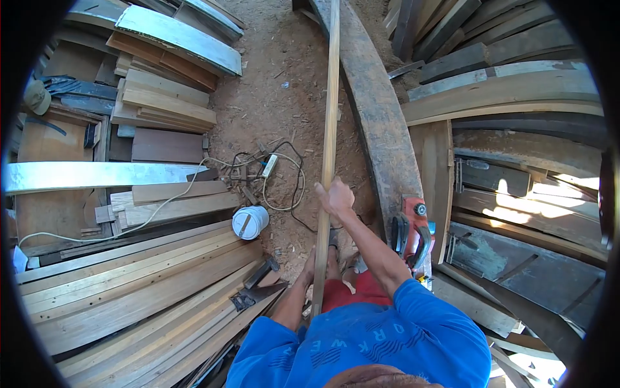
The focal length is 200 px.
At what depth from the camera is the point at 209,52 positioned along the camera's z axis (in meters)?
1.050

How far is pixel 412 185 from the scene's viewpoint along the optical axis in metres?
0.668

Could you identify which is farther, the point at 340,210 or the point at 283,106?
the point at 283,106

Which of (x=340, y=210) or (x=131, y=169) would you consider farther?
(x=131, y=169)

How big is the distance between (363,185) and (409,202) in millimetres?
649

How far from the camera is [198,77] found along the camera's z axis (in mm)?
1150

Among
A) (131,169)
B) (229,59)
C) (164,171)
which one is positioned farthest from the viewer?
(229,59)

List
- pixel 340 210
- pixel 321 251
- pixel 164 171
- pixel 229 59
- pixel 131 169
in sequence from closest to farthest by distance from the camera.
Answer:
pixel 340 210 < pixel 321 251 < pixel 131 169 < pixel 164 171 < pixel 229 59

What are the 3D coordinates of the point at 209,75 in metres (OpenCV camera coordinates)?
(-0.802, -0.966, 1.221)

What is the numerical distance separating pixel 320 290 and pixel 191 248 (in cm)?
70.9

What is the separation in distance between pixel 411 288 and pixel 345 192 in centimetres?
30.6

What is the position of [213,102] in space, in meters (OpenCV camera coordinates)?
(-0.783, -0.761, 1.340)

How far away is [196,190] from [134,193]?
1.357 ft

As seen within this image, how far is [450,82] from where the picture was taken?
26.90 inches

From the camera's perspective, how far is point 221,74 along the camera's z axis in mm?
1308

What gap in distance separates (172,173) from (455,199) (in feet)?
5.405

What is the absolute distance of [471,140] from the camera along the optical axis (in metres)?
0.703

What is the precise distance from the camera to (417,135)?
0.994 metres

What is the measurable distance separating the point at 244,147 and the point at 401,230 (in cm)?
115.9

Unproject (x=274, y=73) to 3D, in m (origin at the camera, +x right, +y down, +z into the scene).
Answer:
(-0.278, -0.959, 1.317)

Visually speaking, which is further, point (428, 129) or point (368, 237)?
point (428, 129)

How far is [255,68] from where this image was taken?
1.327 meters

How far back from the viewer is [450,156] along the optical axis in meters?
0.752
